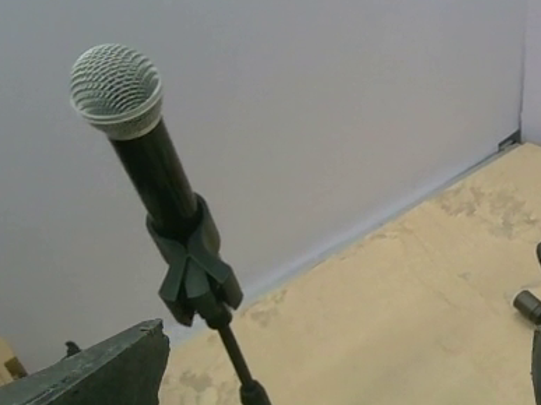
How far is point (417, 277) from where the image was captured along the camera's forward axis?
32.32 inches

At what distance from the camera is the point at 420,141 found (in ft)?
3.120

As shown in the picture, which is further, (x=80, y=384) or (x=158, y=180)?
(x=158, y=180)

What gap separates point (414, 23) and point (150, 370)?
80.2 cm

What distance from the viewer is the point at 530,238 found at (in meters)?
0.826

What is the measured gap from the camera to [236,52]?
29.10 inches

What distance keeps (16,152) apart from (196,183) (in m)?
0.202

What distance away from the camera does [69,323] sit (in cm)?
77.8

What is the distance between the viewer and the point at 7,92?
2.114 feet

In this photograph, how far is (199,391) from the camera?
2.469 feet

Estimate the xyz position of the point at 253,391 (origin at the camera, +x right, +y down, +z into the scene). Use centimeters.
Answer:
(-1.4, 16.9, 53.7)

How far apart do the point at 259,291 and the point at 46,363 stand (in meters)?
0.283

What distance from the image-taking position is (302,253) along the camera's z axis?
916mm

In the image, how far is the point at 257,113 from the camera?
786 mm

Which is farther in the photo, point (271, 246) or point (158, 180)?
point (271, 246)

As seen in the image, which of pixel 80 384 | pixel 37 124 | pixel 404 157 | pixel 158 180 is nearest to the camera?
pixel 80 384

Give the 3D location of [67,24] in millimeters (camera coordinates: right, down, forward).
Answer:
(-193, -173, 644)

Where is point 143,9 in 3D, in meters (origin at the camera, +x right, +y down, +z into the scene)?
(-0.128, -0.200, 0.671)

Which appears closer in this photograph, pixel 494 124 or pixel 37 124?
pixel 37 124

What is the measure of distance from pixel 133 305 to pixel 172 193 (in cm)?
42.3

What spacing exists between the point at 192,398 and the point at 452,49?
0.625 metres

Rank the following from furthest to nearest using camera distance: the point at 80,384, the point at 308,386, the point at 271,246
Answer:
the point at 271,246 → the point at 308,386 → the point at 80,384

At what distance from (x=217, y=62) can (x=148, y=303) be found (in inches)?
12.83
